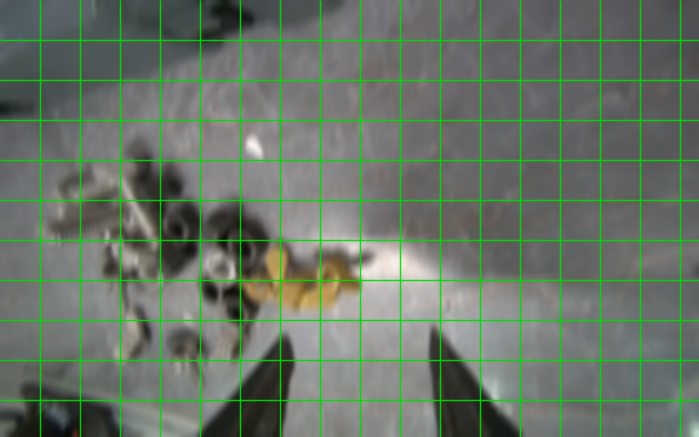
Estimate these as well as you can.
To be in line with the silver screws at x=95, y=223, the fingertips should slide seven inches left.
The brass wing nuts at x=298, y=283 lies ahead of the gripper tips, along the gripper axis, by two inches.
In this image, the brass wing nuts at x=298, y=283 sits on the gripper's left.
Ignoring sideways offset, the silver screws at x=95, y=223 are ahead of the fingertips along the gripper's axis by three inches.
